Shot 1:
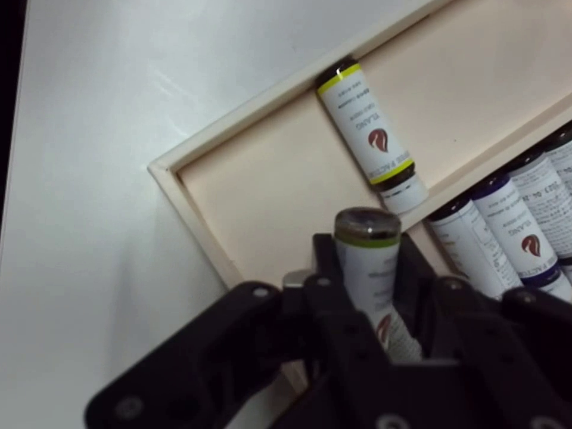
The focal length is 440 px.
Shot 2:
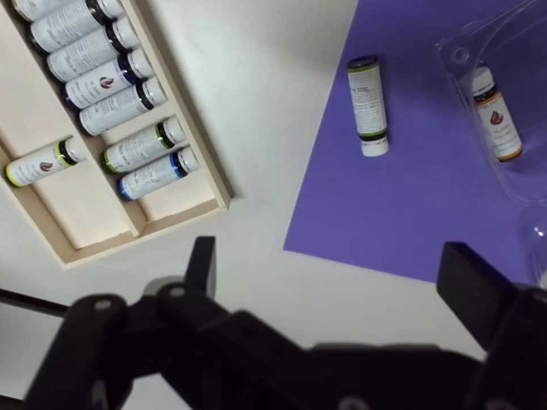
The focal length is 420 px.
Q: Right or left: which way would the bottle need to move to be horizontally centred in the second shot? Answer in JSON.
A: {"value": "left"}
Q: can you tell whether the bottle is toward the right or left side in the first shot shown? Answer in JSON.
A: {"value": "right"}
